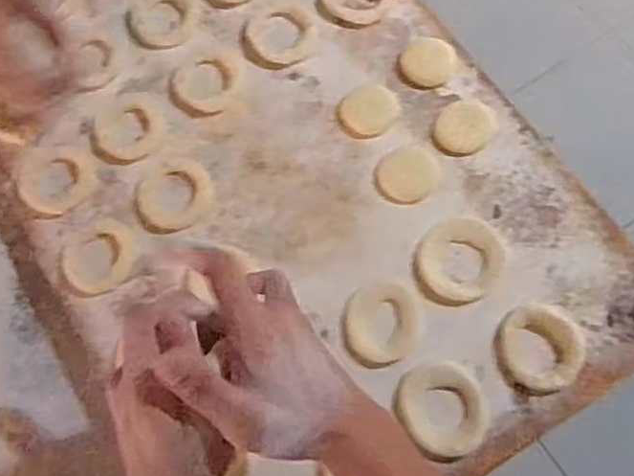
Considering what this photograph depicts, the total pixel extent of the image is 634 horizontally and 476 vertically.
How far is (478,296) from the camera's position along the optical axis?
0.556m

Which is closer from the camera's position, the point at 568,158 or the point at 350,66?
the point at 350,66

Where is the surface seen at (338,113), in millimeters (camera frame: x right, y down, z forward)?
(19, -113, 604)

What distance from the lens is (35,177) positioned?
565 mm

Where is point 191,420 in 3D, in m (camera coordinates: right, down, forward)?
(-0.067, 0.097, 0.355)

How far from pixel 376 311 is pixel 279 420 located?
0.668ft

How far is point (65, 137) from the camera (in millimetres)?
584

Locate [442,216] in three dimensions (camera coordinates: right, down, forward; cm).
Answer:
(10.2, -1.8, 57.0)

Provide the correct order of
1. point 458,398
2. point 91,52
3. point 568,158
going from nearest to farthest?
point 458,398 < point 91,52 < point 568,158

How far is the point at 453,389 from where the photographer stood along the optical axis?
1.757ft

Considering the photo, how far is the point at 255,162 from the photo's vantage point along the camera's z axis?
23.07 inches

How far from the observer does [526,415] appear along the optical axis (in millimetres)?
535

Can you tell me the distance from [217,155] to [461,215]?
214mm

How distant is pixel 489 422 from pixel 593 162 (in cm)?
154.7

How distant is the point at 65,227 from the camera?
1.822 ft

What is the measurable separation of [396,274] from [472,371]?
93 millimetres

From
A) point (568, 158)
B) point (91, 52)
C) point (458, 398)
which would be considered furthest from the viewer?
point (568, 158)

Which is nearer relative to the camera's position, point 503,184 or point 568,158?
point 503,184

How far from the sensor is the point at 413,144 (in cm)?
59.0

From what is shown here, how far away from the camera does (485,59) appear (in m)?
1.975

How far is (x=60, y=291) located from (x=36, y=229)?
6.3cm

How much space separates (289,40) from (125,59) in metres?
0.156

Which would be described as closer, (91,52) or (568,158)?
(91,52)
